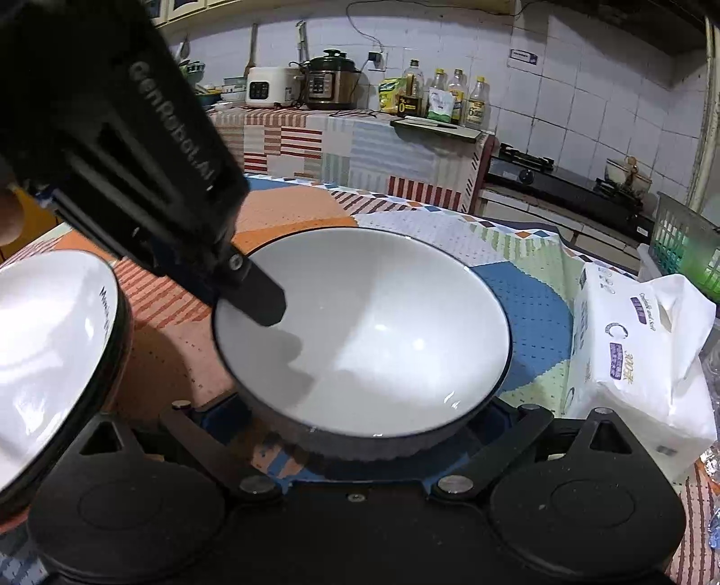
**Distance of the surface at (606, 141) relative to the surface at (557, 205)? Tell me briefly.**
approx 51.9 cm

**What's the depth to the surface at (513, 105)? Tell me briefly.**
Around 109.9 cm.

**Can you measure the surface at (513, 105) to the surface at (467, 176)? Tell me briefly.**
Just about 53.9 cm.

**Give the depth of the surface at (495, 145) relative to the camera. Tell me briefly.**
The surface at (495, 145) sits about 108.7 cm away.

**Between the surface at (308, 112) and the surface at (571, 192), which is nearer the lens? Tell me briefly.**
That would be the surface at (571, 192).

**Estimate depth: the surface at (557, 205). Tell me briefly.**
Maybe 94.9 cm.

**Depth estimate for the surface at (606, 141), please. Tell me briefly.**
It's about 98.0 cm away.

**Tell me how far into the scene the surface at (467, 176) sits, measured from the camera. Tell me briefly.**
98.1 cm from the camera.

